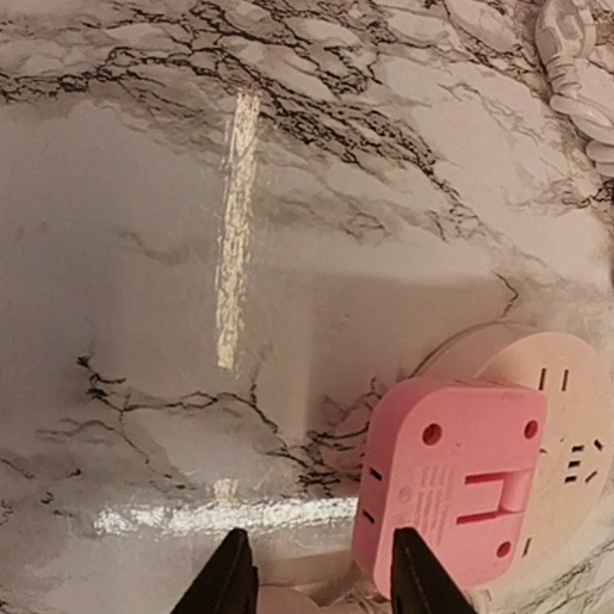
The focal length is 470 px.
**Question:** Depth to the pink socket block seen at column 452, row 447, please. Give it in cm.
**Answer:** I'd estimate 11.6cm.

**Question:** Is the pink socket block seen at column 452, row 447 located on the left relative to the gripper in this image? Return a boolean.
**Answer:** False

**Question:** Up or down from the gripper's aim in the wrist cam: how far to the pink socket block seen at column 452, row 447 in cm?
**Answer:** 0.4cm up.

